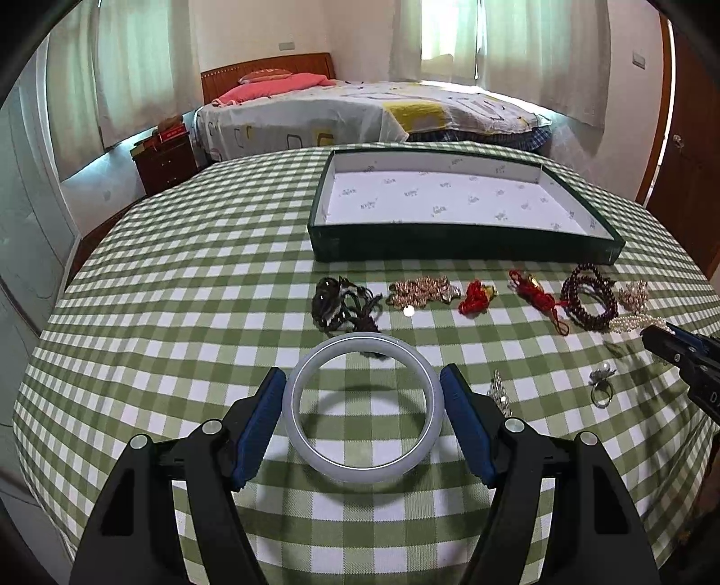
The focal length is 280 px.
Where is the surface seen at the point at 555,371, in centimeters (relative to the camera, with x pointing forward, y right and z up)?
(14.5, 12.7, -4.6)

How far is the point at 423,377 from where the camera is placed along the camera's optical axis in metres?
0.12

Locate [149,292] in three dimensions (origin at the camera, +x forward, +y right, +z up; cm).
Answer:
(20.9, -20.8, 0.9)

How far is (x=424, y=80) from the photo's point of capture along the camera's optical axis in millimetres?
1522

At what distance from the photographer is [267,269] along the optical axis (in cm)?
22.1

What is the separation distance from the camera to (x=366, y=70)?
188.8 centimetres

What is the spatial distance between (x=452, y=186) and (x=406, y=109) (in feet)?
1.29

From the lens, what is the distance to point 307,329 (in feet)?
0.58

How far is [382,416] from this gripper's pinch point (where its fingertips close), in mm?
28

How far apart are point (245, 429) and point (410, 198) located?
0.938ft

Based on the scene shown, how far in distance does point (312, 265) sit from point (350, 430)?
13.7 centimetres

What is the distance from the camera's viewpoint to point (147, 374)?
5.88 inches

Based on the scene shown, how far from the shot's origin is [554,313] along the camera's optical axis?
17.1cm

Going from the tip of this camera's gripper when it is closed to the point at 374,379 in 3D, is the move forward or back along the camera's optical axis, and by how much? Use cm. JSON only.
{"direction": "forward", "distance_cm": 2.1}

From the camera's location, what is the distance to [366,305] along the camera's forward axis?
18.5 cm

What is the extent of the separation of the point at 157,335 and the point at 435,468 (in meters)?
0.21

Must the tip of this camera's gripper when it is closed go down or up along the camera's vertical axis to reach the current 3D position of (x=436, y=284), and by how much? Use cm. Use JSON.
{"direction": "up", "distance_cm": 4.7}

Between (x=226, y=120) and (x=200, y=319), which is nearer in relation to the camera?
(x=200, y=319)

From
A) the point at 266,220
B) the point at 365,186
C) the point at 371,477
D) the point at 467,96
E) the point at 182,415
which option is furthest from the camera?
the point at 467,96

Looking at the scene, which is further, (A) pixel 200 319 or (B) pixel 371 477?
(A) pixel 200 319

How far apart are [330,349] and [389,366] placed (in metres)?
0.05

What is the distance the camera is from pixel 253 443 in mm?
72

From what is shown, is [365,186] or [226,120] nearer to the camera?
[365,186]

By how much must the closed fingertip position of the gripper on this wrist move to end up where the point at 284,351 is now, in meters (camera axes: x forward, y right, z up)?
(0.035, -0.049, 0.004)

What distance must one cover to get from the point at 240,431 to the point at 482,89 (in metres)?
2.09

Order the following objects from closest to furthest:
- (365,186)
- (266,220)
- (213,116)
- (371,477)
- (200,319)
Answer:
(371,477)
(200,319)
(266,220)
(365,186)
(213,116)

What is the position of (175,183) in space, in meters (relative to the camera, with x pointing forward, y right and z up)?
(1.571, -1.404, 0.878)
